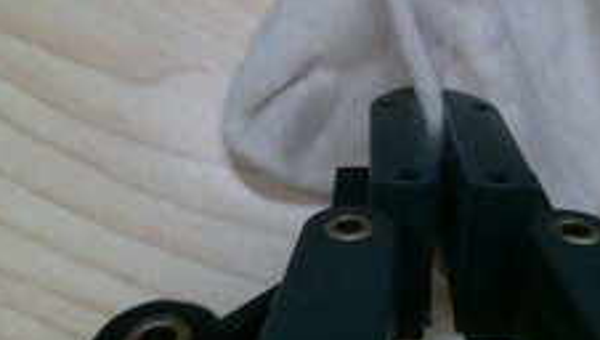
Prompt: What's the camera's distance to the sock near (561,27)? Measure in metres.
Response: Approximately 0.139 m.

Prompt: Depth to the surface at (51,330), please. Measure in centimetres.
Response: 12.4 cm from the camera.

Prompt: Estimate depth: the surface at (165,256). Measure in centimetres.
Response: The depth is 13.0 cm.

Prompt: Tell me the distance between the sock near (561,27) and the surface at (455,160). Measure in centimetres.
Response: They're about 7.8 cm apart.

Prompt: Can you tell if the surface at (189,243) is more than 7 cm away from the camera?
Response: yes

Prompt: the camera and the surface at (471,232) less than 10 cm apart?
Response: yes

